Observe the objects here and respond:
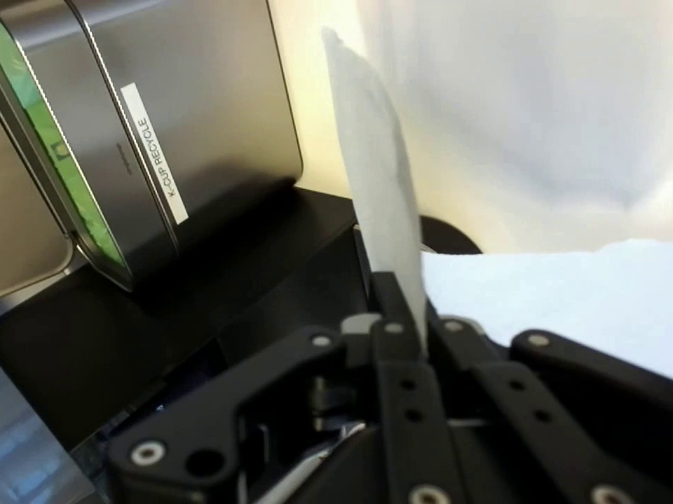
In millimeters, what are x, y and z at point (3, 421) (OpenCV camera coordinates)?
(-423, 216, 624)

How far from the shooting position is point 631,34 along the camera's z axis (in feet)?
0.971

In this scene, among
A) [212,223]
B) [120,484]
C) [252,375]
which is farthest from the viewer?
[212,223]

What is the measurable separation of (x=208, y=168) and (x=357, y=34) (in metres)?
0.163

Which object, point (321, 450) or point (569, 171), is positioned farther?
point (569, 171)

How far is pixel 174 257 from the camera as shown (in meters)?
0.441

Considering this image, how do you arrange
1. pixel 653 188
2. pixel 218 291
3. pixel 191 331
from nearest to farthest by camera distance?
pixel 653 188, pixel 191 331, pixel 218 291

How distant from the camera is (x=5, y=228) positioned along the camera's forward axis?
452mm

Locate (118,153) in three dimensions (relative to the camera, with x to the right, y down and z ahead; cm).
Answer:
(-16.2, -7.3, 37.1)

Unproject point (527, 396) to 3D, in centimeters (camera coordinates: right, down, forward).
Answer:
(3.5, 2.7, 9.7)

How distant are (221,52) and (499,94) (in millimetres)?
219

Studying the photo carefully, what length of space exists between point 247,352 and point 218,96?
21.4 cm

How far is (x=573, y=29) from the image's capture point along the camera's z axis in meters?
0.312

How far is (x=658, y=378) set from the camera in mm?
113

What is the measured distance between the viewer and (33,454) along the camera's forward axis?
66.2cm

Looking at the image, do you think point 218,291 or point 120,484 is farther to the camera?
point 218,291

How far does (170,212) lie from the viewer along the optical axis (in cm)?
42.1

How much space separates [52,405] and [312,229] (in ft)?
0.827

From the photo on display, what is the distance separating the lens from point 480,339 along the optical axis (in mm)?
126

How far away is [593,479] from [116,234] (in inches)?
14.96

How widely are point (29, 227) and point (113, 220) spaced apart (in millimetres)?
144

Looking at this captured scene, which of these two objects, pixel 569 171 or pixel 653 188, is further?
pixel 569 171

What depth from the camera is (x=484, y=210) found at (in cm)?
42.0
